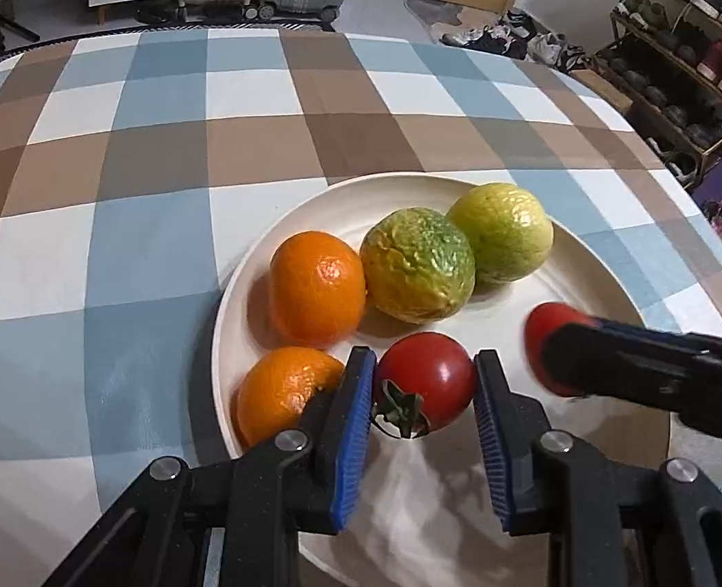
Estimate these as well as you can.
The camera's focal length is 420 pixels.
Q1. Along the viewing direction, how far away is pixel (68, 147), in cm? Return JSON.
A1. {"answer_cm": 20.6}

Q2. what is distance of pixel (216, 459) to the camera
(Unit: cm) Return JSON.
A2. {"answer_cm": 14.1}

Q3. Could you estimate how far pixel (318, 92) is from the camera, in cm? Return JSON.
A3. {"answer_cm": 28.2}

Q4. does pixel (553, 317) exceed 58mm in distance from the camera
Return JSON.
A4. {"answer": true}

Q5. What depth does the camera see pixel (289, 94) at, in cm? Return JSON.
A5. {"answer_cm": 27.3}

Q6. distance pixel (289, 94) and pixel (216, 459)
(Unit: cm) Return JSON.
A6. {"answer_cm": 24.0}

